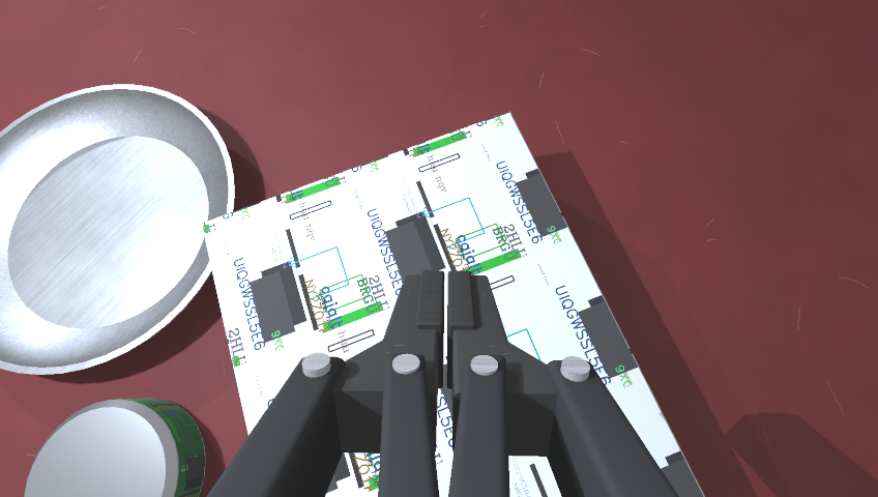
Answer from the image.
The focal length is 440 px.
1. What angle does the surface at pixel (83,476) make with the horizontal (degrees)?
0
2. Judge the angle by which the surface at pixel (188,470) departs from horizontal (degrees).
90
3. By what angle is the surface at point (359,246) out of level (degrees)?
0
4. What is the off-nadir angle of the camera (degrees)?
18
